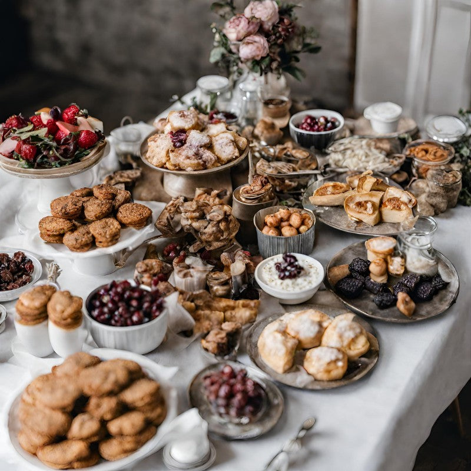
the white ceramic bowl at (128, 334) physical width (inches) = 5
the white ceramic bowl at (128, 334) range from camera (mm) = 1450
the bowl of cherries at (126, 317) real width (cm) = 14
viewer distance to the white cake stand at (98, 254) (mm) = 1610
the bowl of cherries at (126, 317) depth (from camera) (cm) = 145
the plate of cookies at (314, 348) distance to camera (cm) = 147
